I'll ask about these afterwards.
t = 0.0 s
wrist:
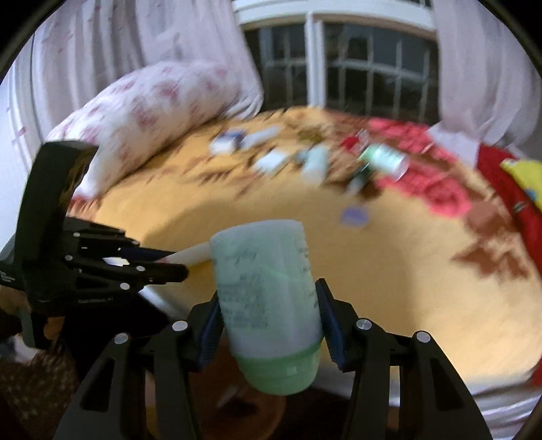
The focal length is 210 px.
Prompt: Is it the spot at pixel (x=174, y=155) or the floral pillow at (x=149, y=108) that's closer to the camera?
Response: The floral pillow at (x=149, y=108).

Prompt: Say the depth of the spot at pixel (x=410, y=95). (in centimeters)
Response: 51.5 cm.

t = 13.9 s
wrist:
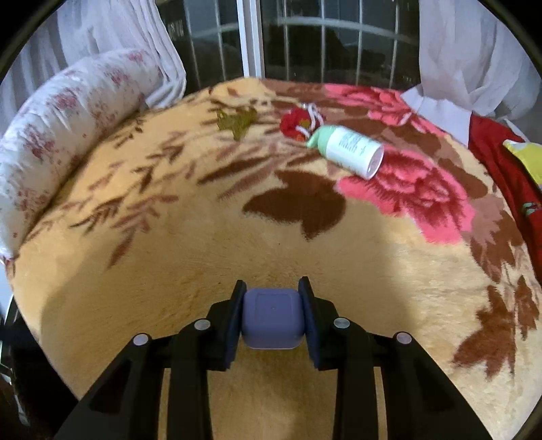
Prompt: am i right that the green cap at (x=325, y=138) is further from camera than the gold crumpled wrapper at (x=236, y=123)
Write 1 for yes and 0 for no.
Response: 0

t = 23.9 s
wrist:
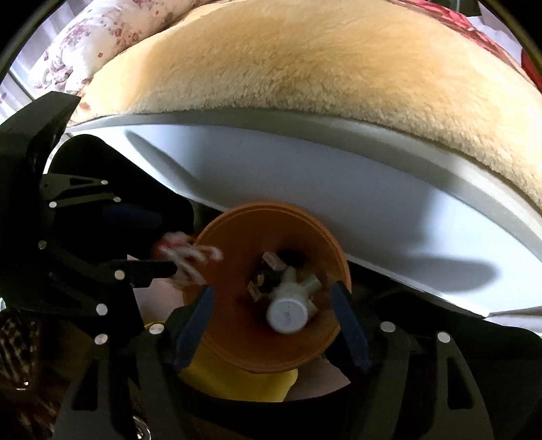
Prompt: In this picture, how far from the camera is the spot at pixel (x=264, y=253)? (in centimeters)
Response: 46.3 cm.

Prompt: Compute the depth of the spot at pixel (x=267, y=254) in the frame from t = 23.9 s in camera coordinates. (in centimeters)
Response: 46.3 cm.

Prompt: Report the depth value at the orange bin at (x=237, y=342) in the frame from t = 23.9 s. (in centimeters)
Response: 30.4 cm.

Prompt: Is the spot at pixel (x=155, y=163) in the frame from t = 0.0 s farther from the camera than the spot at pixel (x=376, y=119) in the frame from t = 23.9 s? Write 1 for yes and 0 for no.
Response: 1

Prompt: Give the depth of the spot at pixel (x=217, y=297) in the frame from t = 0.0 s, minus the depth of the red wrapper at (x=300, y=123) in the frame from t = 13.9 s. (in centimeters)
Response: -16.5 cm.

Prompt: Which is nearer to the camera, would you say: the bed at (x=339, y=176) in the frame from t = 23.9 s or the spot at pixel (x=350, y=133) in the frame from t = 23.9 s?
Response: The spot at pixel (x=350, y=133) in the frame from t = 23.9 s.

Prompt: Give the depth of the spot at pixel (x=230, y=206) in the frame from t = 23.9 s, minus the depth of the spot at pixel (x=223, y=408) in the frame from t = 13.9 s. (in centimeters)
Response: 38.3 cm.

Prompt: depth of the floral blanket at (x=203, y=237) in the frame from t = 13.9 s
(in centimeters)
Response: 18.8 cm.

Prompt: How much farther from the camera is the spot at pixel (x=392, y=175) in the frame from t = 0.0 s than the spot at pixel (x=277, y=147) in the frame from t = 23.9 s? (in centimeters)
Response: 14.1 cm.

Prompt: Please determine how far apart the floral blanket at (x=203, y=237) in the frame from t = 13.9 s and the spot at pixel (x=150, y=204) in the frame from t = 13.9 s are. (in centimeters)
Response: 9.9 cm.

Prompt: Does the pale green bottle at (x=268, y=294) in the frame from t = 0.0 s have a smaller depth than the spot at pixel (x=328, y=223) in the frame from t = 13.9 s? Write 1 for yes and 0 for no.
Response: 1

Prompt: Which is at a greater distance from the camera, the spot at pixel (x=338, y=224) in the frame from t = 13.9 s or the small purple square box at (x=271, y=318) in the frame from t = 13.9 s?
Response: The spot at pixel (x=338, y=224) in the frame from t = 13.9 s.

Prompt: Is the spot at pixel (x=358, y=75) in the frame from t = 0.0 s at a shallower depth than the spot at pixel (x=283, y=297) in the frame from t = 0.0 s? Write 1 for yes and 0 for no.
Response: 0

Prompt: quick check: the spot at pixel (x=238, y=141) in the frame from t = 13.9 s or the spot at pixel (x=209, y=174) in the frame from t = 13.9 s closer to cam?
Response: The spot at pixel (x=209, y=174) in the frame from t = 13.9 s.

